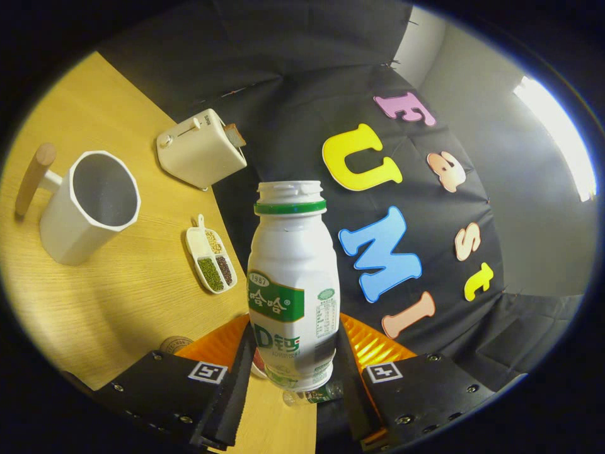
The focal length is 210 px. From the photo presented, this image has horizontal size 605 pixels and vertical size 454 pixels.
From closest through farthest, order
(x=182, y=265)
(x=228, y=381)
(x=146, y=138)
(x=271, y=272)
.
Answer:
1. (x=228, y=381)
2. (x=271, y=272)
3. (x=182, y=265)
4. (x=146, y=138)

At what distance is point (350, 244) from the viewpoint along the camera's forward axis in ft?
2.682

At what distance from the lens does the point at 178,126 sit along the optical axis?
502 mm

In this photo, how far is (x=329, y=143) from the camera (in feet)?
2.981

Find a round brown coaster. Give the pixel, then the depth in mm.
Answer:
(175,345), 222 mm

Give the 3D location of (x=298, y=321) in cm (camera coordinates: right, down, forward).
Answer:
(-0.2, 5.9, 10.1)

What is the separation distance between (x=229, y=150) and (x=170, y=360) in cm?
65.3

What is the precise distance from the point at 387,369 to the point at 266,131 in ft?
3.601

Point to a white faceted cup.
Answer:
[89, 214]

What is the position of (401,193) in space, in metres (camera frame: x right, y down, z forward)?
(0.443, -0.177, 0.847)

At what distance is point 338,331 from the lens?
120mm

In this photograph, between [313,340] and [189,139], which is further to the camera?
[189,139]

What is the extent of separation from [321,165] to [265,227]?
847mm

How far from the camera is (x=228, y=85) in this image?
92.6 cm

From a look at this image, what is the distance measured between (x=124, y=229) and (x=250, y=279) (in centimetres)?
17.0

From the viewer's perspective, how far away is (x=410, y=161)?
87.9 centimetres

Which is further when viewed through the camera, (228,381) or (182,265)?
(182,265)

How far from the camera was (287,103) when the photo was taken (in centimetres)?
97.5

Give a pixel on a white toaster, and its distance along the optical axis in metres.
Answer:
[200,148], 0.511 metres

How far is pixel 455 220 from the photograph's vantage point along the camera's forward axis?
0.815 metres

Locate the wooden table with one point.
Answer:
(143, 309)

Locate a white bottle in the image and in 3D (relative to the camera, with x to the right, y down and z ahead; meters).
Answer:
(293, 271), at (-0.004, 0.025, 0.099)
